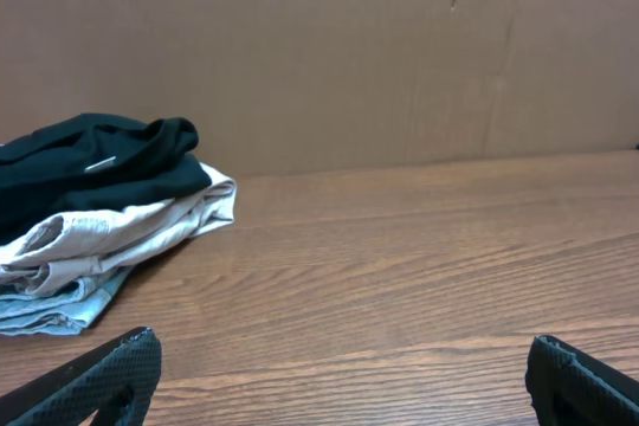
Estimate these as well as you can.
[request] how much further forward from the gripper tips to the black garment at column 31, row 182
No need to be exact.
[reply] About 9 inches.
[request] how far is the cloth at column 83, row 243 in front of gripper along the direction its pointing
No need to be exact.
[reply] About 7 inches.
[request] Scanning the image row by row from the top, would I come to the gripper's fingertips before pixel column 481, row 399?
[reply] Yes.
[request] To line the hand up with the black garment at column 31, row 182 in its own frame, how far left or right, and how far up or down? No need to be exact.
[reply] Left by 10 inches / down by 2 inches.
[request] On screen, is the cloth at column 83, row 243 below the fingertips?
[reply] No.
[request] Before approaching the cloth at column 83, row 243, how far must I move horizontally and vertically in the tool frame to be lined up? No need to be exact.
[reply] Left by 8 inches / down by 3 inches.
